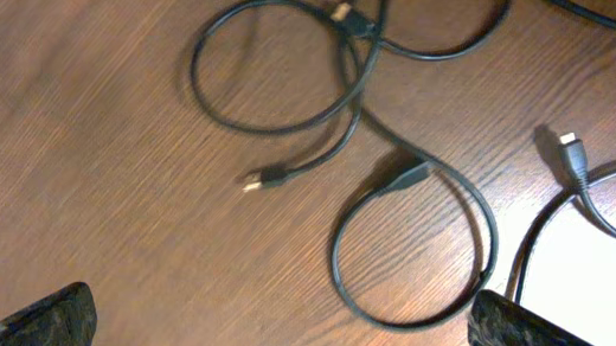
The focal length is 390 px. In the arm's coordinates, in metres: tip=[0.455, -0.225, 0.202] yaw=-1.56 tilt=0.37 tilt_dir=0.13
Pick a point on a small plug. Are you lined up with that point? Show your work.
Small plug: pixel (269, 178)
Spot straight below the gripper: (299, 200)
Error right in the picture ≈ -0.024 m
Error up in the picture ≈ 0.017 m
Picture right, in the arm's axes = (cos(yaw), sin(yaw)) = (cos(-1.56), sin(-1.56)) = (0.011, -1.000)
Picture up, in the arm's axes = (-sin(yaw), cos(yaw)) = (1.000, 0.011)
Move = error right × picture right + error up × picture up = -0.024 × (0.011, -1.000) + 0.017 × (1.000, 0.011) = (0.017, 0.024) m
New position = tip + move = (0.455, -0.225) + (0.017, 0.024) = (0.472, -0.201) m
Distance to move = √(0.017² + 0.024²) = 0.029 m
Lined up (within 0.02 m)? 0.029 ≥ 0.02, so no
